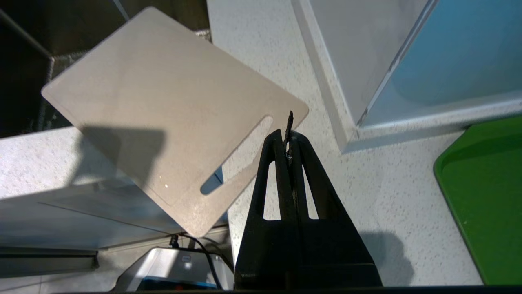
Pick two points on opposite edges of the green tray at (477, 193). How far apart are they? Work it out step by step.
True size ≈ 18.9 cm
Endpoints: (477, 123), (477, 270)
Size in pixels = 270 − 123 = 147 px
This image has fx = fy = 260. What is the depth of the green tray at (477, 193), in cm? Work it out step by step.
Distance = focal length × true size ÷ size in pixels = 260 × 18.9 ÷ 147 = 33.4 cm
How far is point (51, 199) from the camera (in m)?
0.426
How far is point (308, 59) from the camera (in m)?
0.458
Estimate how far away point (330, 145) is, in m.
0.393
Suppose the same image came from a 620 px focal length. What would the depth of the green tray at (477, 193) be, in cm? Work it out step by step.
Distance = focal length × true size ÷ size in pixels = 620 × 18.9 ÷ 147 = 79.7 cm
